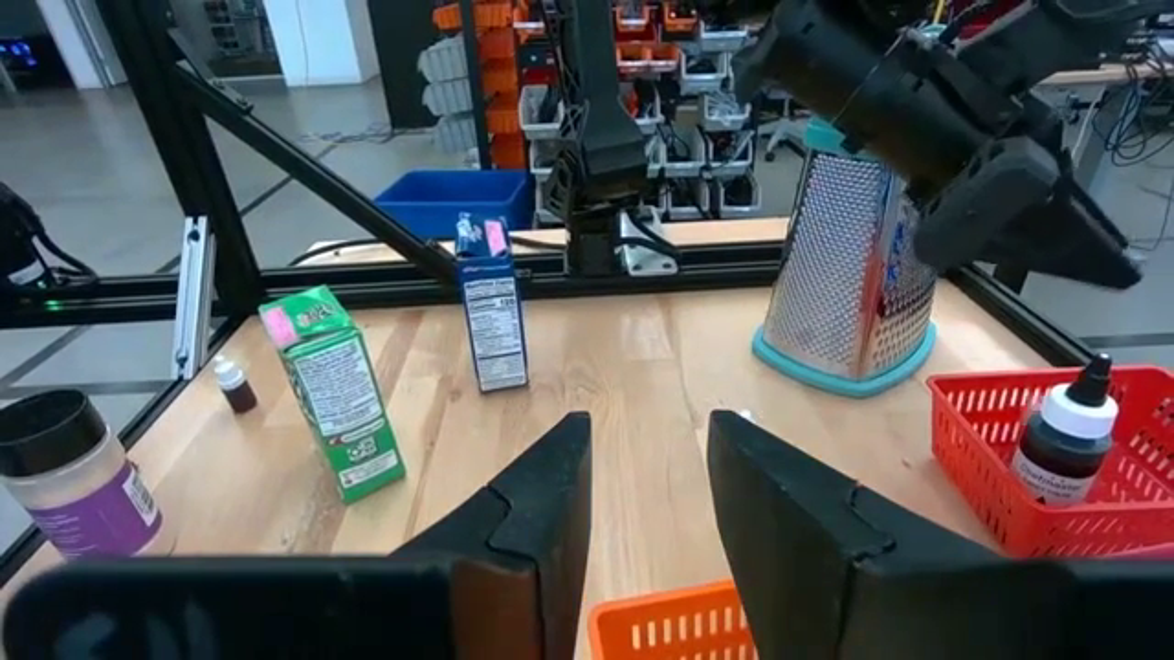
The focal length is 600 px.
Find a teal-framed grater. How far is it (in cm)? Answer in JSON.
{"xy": [853, 275], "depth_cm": 42.4}
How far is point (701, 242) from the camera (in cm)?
69.8
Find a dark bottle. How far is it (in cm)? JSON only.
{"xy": [1064, 437], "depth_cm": 29.0}
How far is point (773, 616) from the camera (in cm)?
7.8
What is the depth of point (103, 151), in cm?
407.6
